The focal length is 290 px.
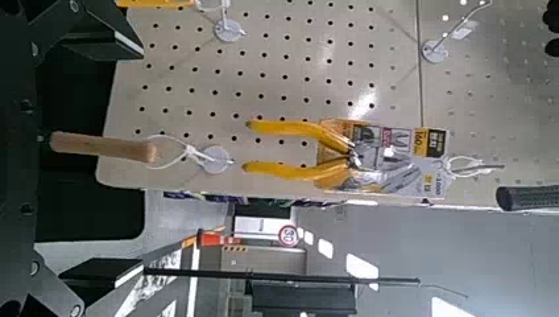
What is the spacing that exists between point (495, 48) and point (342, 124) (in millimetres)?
305

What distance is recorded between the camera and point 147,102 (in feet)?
1.15

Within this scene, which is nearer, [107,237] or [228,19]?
[107,237]

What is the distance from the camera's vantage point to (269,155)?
0.35m

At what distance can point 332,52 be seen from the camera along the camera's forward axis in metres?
0.38

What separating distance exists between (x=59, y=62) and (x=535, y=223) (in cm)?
298.5

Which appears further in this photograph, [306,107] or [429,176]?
[306,107]

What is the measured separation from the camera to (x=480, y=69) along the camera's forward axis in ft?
1.30

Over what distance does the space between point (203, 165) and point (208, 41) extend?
0.17 meters

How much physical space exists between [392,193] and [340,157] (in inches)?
2.52

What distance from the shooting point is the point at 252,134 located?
0.35 meters

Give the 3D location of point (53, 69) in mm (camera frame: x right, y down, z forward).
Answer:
(-292, -117, 363)

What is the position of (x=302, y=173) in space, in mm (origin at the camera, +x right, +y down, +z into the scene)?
(20, 12, 257)

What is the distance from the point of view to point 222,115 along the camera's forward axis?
0.35 m

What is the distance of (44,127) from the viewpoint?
1.137 feet

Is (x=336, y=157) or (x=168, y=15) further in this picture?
(x=168, y=15)

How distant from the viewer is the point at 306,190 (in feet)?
1.13

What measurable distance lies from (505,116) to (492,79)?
0.06 m

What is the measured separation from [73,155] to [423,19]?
1.635ft

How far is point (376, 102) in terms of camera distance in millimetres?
374

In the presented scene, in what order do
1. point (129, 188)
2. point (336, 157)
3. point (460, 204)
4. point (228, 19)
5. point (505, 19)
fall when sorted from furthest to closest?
1. point (505, 19)
2. point (228, 19)
3. point (460, 204)
4. point (129, 188)
5. point (336, 157)

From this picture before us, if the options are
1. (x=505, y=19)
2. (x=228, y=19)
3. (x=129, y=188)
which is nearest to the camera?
(x=129, y=188)

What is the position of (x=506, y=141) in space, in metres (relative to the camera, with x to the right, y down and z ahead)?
(0.302, -0.025, 0.377)
